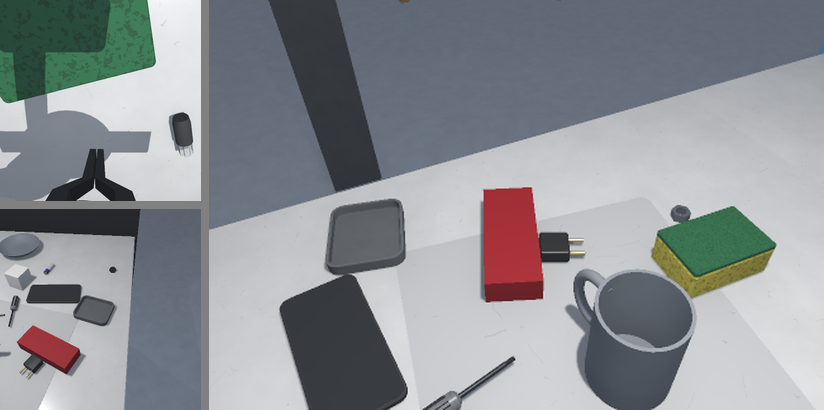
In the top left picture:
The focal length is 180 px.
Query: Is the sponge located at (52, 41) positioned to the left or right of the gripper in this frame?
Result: I'm going with left.
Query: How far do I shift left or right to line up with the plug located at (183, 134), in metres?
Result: Close to 0.069 metres to the right.
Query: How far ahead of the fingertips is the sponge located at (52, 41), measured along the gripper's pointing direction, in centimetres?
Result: Close to 1.2 centimetres.
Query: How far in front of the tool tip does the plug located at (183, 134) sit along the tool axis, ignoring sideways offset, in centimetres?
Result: The plug located at (183, 134): 3.0 centimetres.
